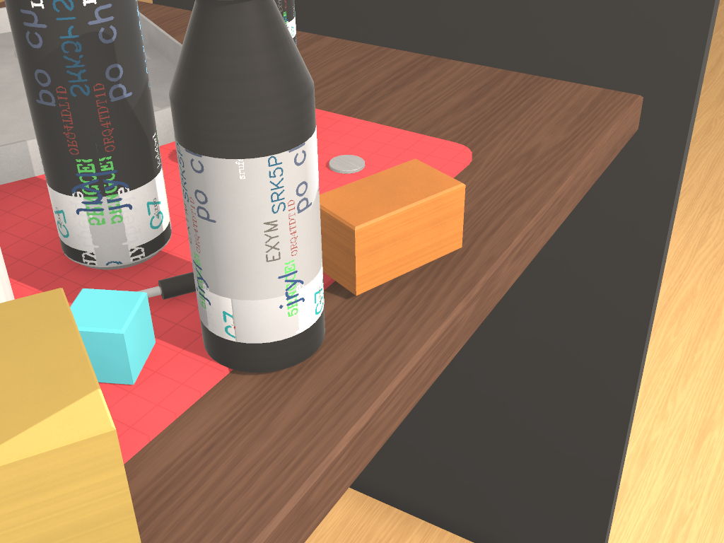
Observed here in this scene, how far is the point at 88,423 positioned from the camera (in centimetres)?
24.8

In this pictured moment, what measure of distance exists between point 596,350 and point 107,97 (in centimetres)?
64.0

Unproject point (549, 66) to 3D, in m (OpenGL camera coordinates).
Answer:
(0.162, 0.178, -0.777)

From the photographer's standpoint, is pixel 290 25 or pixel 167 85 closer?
pixel 290 25

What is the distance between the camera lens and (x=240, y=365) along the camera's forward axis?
1.178 feet

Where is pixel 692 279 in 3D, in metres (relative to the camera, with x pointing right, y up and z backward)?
(0.604, -0.015, -1.635)

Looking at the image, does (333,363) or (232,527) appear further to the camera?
(333,363)

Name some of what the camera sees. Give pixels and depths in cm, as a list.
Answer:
- coin [346, 164]: 51.1 cm

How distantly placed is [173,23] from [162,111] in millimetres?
244

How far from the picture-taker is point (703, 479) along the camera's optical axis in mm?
1226

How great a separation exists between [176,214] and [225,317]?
0.137 metres

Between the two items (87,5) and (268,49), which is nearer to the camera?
(268,49)

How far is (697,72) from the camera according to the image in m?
0.714

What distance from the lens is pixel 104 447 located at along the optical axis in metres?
0.248

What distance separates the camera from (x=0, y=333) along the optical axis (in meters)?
0.283

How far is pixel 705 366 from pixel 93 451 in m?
1.339

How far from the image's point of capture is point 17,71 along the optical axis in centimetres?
63.8

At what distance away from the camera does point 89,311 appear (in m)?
0.350
